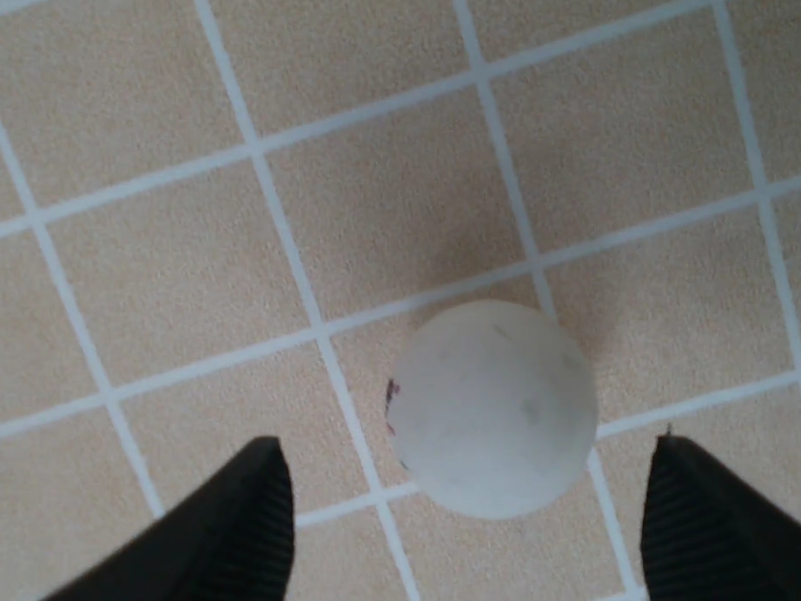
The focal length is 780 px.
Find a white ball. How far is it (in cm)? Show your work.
Pixel: (493, 406)
Opposite edges: (458, 512), (526, 308)
Apparent size = √((526 − 458)² + (512 − 308)²) = 215 px
Actual size ≈ 3.8 cm
Distance = focal length × actual size ÷ apparent size = 780 × 3.8 ÷ 215 = 13.8 cm
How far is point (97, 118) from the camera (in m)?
0.156
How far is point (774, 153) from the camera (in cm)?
15.7
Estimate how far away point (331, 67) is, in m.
0.154
